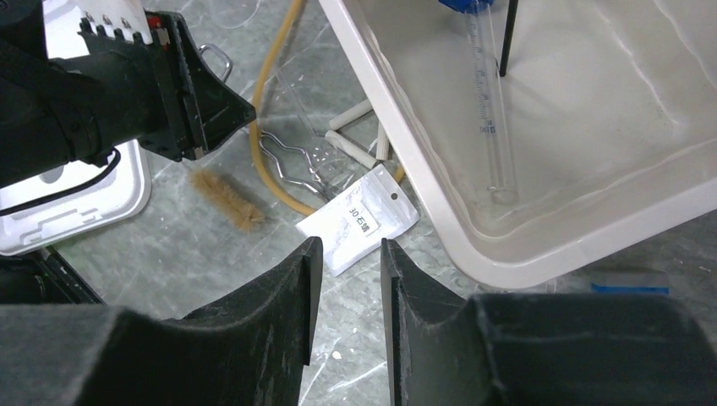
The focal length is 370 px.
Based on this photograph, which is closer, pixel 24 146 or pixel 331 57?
pixel 24 146

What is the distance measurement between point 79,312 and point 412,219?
291 mm

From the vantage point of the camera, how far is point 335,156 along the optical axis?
0.34 metres

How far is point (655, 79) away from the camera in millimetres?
273

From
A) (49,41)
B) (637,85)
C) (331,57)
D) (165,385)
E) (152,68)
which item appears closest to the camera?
(165,385)

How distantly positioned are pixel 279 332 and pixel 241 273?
30.4 centimetres

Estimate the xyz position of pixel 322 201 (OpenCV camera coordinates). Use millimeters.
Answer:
(-40, 0, 344)

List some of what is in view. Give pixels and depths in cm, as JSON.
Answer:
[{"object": "brown brush", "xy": [224, 199], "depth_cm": 35.4}, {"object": "blue-capped tube", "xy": [490, 118], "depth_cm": 31.1}, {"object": "white packet", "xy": [359, 222], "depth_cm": 31.2}]

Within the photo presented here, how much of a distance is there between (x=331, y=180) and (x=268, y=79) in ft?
0.41

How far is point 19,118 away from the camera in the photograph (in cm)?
17.7

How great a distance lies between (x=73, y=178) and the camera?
0.40 m

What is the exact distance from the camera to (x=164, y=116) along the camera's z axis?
246mm

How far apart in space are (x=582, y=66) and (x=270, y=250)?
1.033 feet

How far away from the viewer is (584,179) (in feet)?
0.95

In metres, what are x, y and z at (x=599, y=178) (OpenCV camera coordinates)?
(0.184, -0.018, 0.286)

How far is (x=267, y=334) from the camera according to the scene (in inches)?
2.73

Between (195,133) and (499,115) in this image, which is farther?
(499,115)

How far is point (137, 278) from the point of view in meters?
0.39
